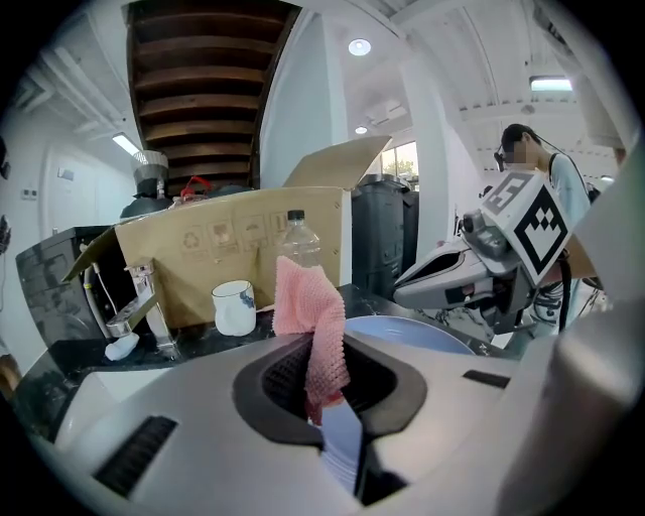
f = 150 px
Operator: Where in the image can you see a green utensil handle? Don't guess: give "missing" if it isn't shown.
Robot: missing
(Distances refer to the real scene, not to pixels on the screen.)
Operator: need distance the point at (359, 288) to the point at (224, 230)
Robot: 38.8 centimeters
